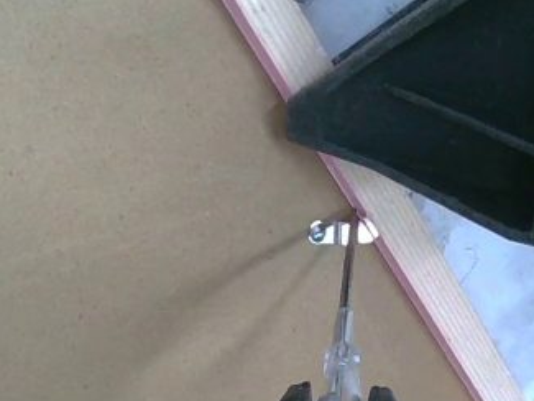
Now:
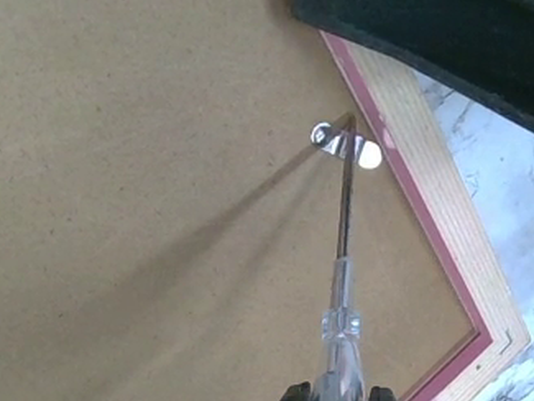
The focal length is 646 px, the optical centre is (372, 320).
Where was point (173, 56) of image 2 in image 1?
[184, 171]
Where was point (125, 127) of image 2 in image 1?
[143, 230]
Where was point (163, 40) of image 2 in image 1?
[175, 159]
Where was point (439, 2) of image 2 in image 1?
[398, 123]
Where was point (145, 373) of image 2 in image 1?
out of view
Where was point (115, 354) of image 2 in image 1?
out of view
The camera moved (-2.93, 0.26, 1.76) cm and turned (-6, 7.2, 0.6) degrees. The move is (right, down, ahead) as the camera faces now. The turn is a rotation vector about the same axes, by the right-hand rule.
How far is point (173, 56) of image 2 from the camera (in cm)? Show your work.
Match in image 1: (184, 171)
Lens distortion: small
Corrected for the turn = (184, 171) rotated by (6, -7.2, -0.6) degrees = (82, 91)
Disparity in x = 82 - 173 = -91 px
Pixels from centre = 82 - 372 = -290 px
Depth = (focal length * move right - pixels from centre * move ahead) / disparity = (646 * (-2.93) - (-290) * 1.76) / (-91) = (-1892.78 - (-510.4)) / (-91) = -1382.38 / (-91) = 15.2 cm
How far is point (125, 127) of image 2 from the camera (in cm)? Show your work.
Match in image 1: (143, 230)
Lens distortion: small
Corrected for the turn = (143, 230) rotated by (6, -7.2, -0.6) degrees = (39, 156)
Disparity in x = 39 - 125 = -86 px
Pixels from centre = 39 - 372 = -333 px
Depth = (focal length * move right - pixels from centre * move ahead) / disparity = (646 * (-2.93) - (-333) * 1.76) / (-86) = (-1892.78 - (-586.08)) / (-86) = -1306.7 / (-86) = 15.2 cm
